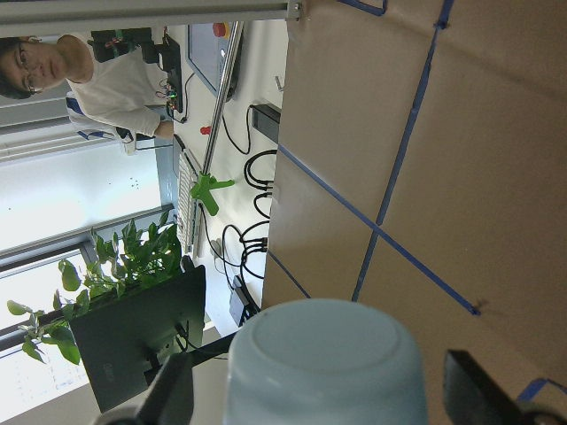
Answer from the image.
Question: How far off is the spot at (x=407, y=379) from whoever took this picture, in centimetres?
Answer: 11.0

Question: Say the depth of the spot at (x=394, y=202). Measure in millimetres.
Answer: 504

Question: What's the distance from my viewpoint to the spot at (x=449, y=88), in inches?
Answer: 15.7

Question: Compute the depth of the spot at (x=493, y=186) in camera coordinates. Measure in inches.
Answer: 15.4

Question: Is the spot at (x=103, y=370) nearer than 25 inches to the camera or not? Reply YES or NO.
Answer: NO.

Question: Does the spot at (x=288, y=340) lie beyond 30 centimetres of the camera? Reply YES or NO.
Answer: NO.

